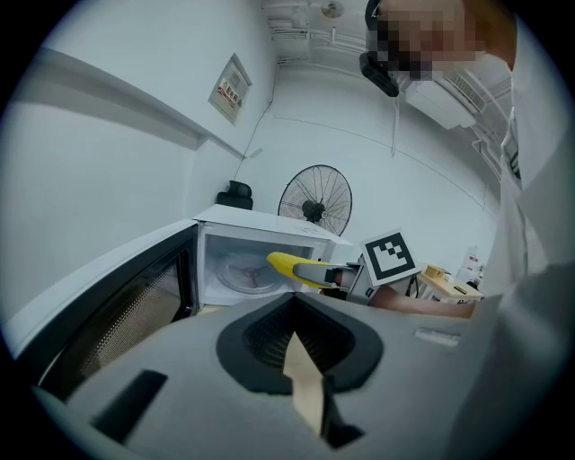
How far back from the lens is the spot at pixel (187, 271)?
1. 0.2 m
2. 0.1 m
1
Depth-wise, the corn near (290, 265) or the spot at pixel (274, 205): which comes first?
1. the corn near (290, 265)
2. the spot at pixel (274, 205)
1
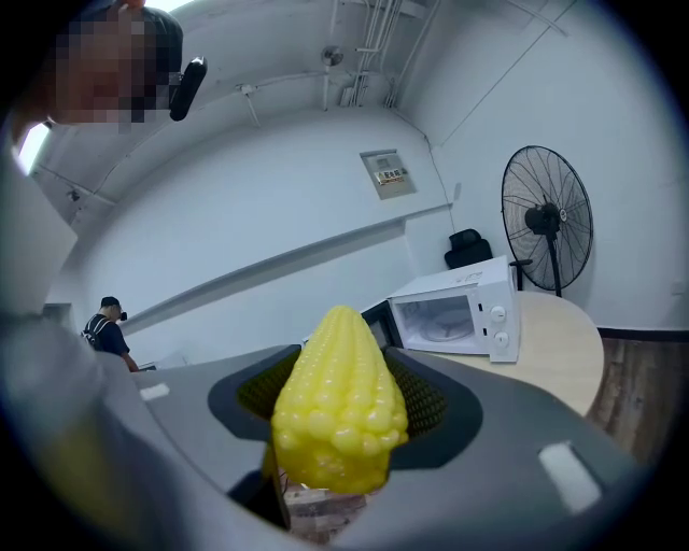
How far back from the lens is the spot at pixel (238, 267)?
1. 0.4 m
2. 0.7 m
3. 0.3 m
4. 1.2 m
4
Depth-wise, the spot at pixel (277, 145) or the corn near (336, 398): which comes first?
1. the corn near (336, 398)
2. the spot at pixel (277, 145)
1
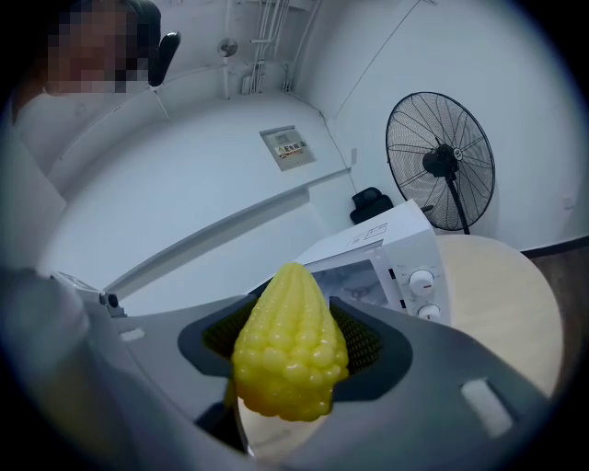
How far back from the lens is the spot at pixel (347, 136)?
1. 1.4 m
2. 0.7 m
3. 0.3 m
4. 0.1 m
1
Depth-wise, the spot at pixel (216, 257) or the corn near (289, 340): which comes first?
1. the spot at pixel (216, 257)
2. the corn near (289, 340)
2
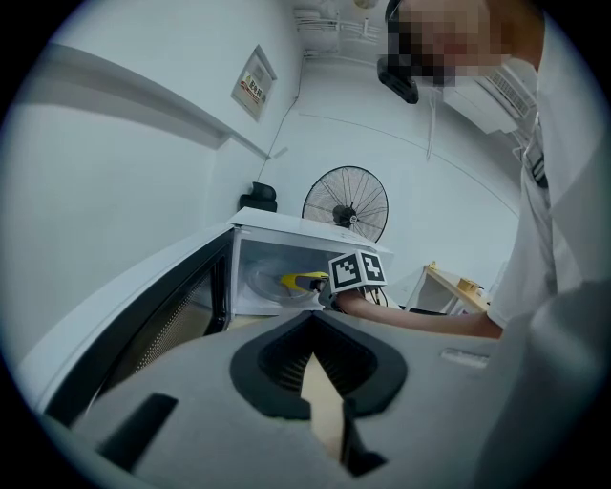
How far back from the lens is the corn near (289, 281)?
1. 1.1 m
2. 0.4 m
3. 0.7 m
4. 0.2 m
2
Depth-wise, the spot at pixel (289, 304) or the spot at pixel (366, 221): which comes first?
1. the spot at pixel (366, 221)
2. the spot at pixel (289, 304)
2
